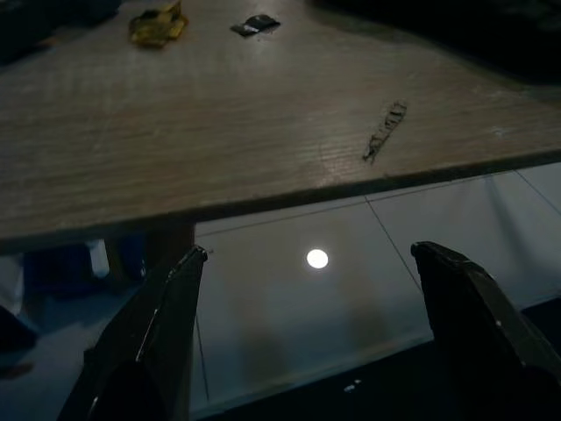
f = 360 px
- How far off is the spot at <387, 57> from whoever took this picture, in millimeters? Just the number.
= 257
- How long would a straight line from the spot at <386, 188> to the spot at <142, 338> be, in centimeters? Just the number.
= 14.1
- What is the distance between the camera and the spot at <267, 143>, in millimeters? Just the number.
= 189
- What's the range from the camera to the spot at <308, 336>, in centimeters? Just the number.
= 87.9
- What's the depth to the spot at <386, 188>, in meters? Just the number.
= 0.179
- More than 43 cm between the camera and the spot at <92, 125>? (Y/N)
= N
